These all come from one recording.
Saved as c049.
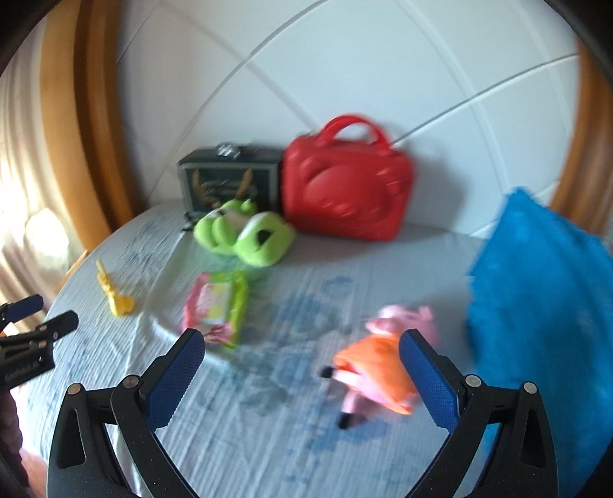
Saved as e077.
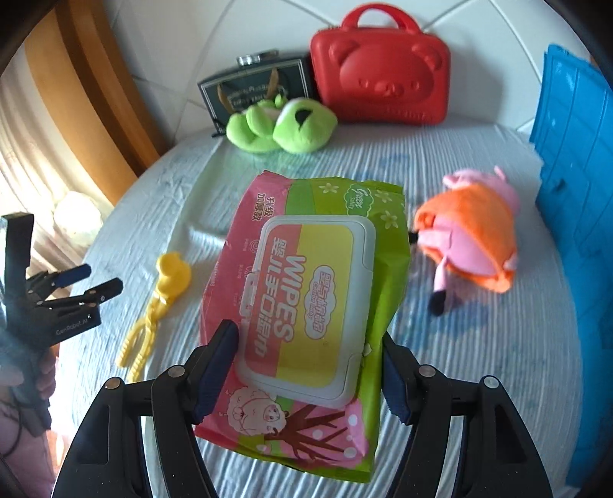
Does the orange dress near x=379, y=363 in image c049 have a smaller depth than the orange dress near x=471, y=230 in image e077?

No.

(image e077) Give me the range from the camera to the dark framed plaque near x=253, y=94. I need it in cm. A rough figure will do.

42

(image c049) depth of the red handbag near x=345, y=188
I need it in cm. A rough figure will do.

45

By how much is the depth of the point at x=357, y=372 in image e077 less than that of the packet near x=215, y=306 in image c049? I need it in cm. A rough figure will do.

31

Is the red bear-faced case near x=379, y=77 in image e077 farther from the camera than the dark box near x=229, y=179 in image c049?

No.

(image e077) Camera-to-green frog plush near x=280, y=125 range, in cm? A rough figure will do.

35

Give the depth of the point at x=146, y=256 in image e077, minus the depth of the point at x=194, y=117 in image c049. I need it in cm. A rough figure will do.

-15

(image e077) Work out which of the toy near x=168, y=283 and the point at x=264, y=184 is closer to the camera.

point at x=264, y=184

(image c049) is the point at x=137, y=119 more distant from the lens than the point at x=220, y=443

Yes.

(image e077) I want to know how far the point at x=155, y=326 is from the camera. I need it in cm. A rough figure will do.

25

